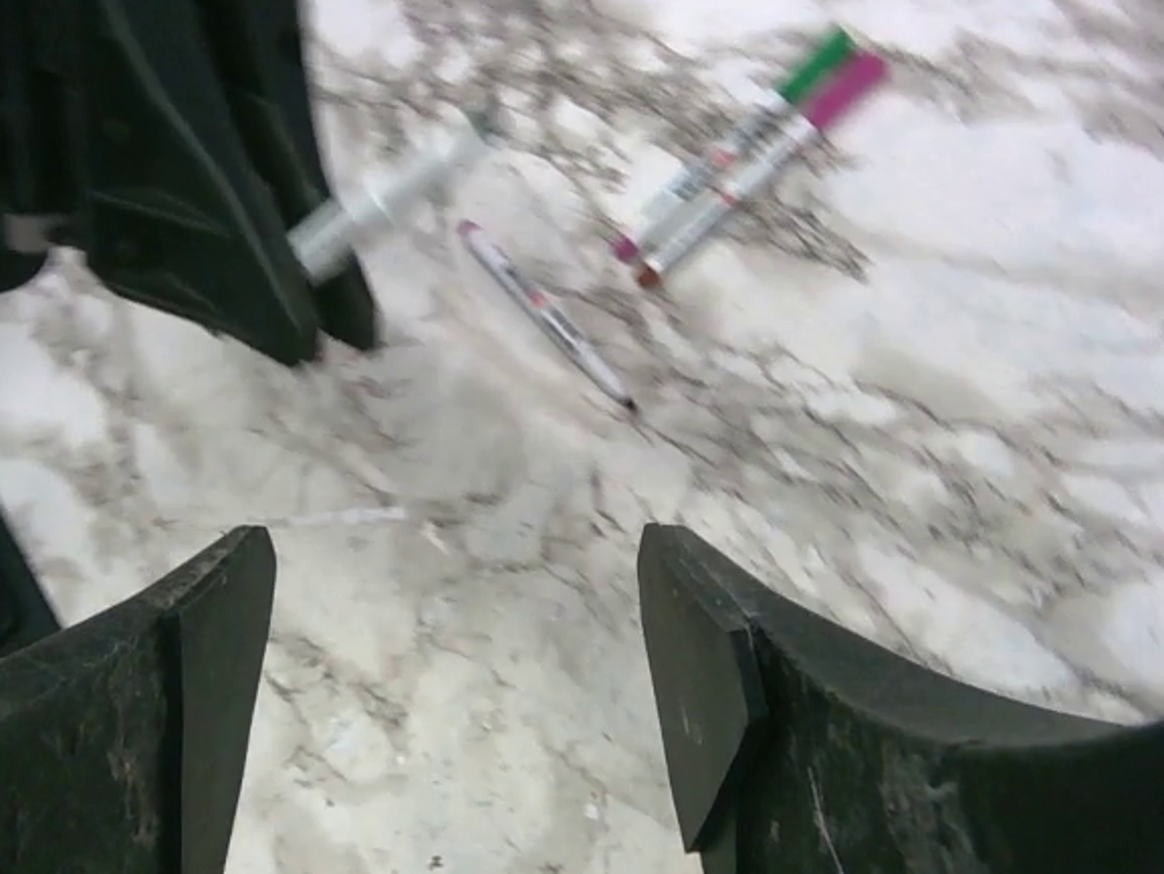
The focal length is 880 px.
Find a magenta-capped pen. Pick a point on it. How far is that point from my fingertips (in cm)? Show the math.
Where the fingertips would meet: at (458, 542), depth ≈ 14.9 cm
Magenta-capped pen: at (864, 73), depth ≈ 37.6 cm
Ahead = object depth - fingertip depth = 37.6 - 14.9 = 22.7 cm
Right of the fingertips ≈ 16.5 cm
Down from the fingertips ≈ -17.4 cm
Total distance = √(ahead² + right² + down²) = √(22.7² + 16.5² + (-17.4)²) = 33.0 cm
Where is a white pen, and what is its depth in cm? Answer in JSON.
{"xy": [537, 301], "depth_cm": 39.9}
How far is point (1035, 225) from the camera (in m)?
0.333
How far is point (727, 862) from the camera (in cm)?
10.0
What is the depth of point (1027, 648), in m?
0.287
